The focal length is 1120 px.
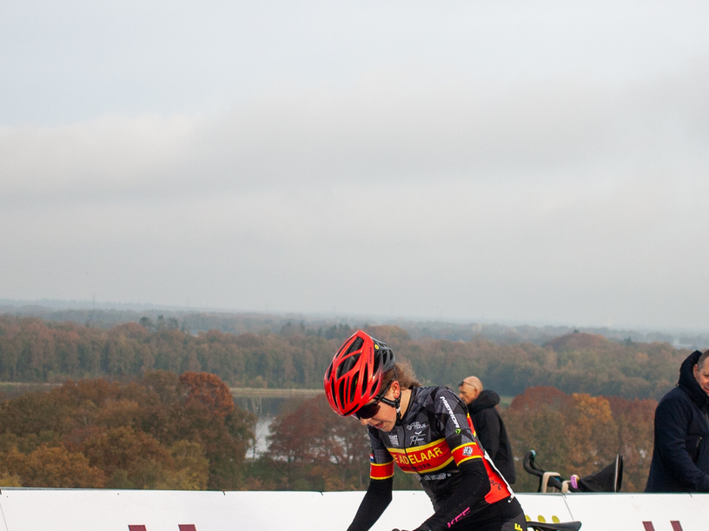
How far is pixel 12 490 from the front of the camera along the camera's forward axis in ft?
18.9

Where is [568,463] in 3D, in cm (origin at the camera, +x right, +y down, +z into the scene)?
(1345, 1248, 6904)

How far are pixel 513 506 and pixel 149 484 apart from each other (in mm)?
68619

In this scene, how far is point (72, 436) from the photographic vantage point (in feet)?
245

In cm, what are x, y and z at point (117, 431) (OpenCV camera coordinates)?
(-1540, 1095, 7321)

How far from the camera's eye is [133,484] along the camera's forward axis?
240 ft

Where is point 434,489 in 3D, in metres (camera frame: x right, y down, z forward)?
(0.33, 0.95, 4.64)

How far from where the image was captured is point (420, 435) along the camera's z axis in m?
4.52

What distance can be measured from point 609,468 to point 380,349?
6763 mm

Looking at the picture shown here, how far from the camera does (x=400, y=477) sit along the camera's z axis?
42.4 metres

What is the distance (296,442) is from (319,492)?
71.7m

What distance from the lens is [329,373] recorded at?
14.3ft

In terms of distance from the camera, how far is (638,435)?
3021 inches

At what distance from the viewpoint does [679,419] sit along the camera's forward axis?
7801mm

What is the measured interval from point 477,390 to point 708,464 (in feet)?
7.14

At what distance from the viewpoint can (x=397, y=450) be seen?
4570 millimetres

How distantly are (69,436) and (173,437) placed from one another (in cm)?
707
